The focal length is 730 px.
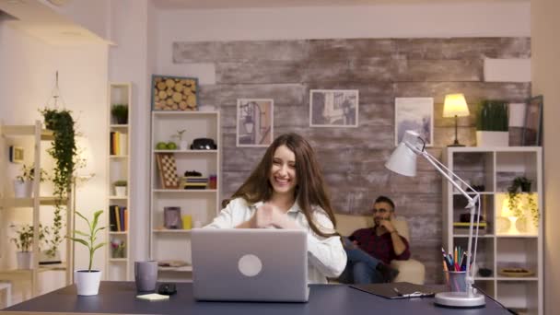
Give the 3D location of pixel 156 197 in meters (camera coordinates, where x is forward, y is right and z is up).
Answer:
(6.89, -1.17, -0.38)

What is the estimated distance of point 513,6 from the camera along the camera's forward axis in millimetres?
6742

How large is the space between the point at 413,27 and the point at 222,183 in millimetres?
2303

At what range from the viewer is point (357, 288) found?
108 inches

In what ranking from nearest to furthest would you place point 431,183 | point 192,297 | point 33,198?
point 192,297 < point 33,198 < point 431,183

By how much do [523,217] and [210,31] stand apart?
333 centimetres

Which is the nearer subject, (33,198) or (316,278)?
(316,278)

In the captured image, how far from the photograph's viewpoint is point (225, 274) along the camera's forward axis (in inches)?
95.2

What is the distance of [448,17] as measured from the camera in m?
6.78

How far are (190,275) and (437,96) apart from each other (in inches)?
111

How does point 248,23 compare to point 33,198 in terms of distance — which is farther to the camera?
point 248,23

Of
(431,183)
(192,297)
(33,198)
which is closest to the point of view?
(192,297)

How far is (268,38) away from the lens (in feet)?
22.7

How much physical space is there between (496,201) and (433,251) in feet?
2.41

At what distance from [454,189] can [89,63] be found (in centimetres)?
344

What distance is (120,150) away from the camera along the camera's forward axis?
6.57m

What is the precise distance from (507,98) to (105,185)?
372 centimetres

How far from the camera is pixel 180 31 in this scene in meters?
7.05

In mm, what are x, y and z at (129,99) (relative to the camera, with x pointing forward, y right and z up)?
(6488, -1336, 519)

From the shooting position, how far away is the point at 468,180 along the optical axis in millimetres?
6637

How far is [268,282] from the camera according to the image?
2.40 metres

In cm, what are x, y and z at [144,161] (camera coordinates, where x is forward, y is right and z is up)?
(667, -124, -4)

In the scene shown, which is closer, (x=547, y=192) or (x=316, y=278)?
(x=316, y=278)
